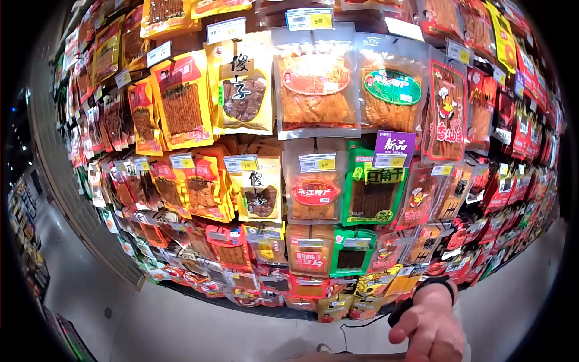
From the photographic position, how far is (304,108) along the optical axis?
35.3 cm

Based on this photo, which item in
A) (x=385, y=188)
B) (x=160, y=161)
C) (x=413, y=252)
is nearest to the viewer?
(x=385, y=188)

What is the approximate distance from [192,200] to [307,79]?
520 millimetres

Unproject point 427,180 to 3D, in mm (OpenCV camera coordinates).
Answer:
(408, 13, 438)

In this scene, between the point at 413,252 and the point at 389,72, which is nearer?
the point at 389,72

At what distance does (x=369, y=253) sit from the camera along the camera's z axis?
24.20 inches

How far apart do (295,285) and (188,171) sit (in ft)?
2.490

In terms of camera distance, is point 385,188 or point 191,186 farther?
point 191,186

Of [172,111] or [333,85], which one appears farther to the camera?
[172,111]

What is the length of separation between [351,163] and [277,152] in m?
0.231

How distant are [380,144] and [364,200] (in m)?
0.214

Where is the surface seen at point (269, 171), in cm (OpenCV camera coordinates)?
(-5.6, -1.2, 53.8)

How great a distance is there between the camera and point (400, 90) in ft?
1.008

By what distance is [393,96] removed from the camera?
1.041 ft

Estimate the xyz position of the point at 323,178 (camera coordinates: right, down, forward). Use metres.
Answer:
(0.095, 0.007, 0.506)

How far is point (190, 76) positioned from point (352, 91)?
0.382m

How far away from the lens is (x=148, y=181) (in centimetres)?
59.6

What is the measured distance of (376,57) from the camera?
1.024ft

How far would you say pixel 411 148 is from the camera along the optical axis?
350mm

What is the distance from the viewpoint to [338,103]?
334mm

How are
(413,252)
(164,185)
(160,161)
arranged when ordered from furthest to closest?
(413,252)
(164,185)
(160,161)

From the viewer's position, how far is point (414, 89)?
0.966ft

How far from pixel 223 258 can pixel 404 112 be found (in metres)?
0.824
